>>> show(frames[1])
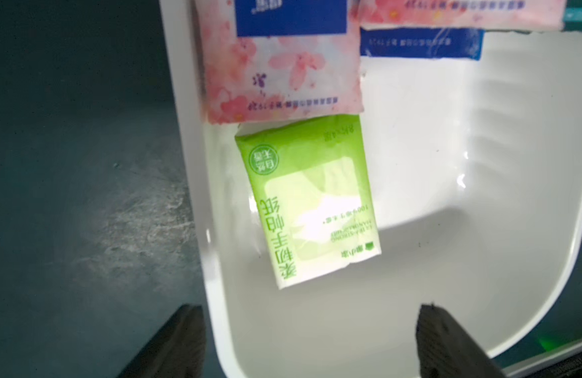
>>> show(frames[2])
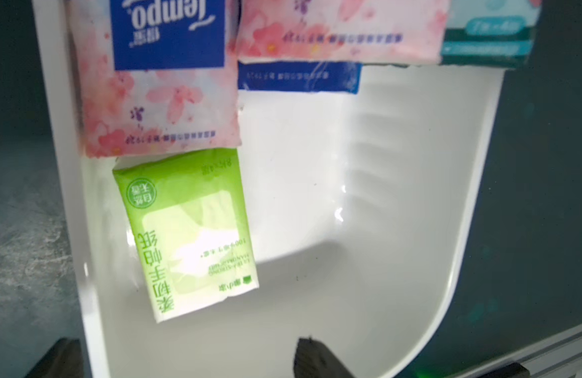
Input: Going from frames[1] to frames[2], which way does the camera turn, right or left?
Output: right
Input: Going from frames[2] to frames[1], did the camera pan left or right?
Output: left
